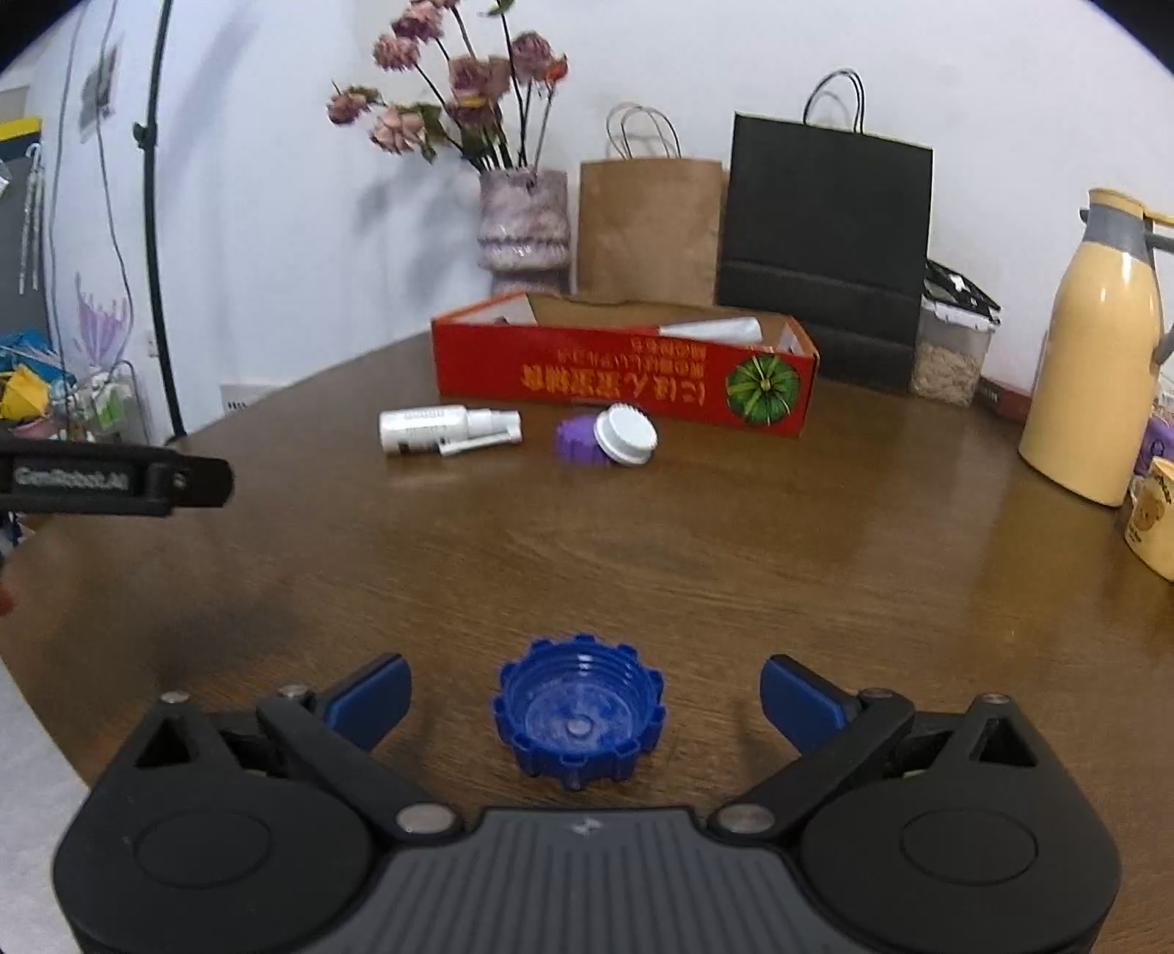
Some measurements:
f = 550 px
Compared with 2 centimeters, is the blue ridged cap located at (577, 710) narrower? Return a boolean.

false

Relative to the photo, should the blue ridged cap located at (577, 710) be pushed down or up so it arrives at the white cap located at (625, 435)?

up

With the purple cap located at (577, 445) as the destination, does the blue ridged cap located at (577, 710) travel closer to the camera or farther from the camera?

farther

When the blue ridged cap located at (577, 710) is moved over to the red cardboard box located at (515, 346), does it end up farther from the camera or closer to it?

farther

In this photo, which way must the blue ridged cap located at (577, 710) travel vertically to reach the purple cap located at (577, 445): up or down?

up

